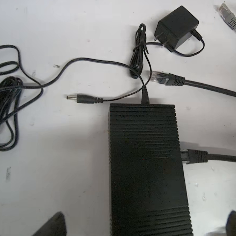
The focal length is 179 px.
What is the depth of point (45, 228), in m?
0.079
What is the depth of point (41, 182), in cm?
15.6
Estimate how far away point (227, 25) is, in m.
0.293
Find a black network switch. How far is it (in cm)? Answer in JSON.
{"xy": [147, 155], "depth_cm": 15.9}
